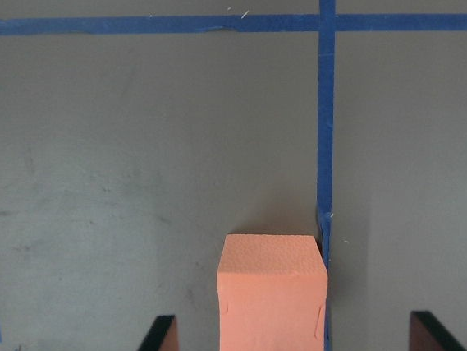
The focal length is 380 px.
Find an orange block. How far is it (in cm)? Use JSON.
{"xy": [271, 275], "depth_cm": 20.0}
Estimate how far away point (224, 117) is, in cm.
23.9
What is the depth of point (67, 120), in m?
0.240
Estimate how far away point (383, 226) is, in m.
0.254
